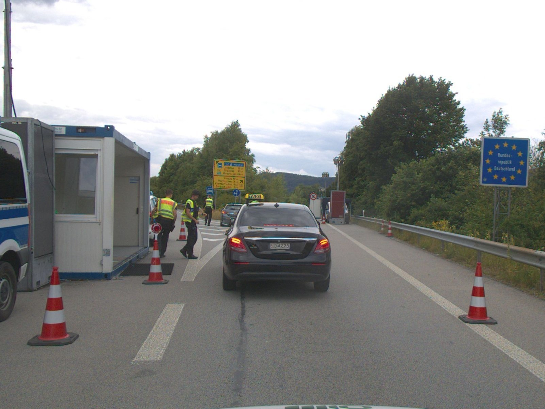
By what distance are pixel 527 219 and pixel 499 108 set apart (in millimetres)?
19127

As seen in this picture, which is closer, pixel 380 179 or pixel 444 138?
pixel 444 138

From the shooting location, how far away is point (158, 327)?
6706 mm

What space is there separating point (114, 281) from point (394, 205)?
840 inches

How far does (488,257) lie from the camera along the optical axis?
1492 cm

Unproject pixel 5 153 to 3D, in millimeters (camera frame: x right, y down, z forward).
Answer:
(-3365, -613, 7124)

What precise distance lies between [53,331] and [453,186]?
2476 centimetres

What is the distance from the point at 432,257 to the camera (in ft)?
53.1

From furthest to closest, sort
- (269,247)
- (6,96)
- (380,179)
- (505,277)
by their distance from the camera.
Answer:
(380,179) > (505,277) > (6,96) > (269,247)

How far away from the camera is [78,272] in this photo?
10573mm

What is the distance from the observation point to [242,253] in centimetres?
852

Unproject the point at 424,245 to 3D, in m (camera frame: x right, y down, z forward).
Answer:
(5.76, 1.49, 20.61)

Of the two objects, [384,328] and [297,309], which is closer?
[384,328]

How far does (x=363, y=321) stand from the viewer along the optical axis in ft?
23.5

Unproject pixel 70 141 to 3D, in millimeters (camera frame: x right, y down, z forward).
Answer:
(-3779, -1118, 10508)

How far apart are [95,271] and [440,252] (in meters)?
11.4

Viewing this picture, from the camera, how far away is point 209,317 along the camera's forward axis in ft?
23.8

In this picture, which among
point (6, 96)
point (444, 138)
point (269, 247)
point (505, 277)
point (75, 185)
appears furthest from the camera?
point (444, 138)

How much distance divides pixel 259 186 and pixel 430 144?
2708cm

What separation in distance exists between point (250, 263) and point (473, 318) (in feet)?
10.9

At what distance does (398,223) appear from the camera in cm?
2679

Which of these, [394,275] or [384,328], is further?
[394,275]

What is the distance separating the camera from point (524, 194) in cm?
2145
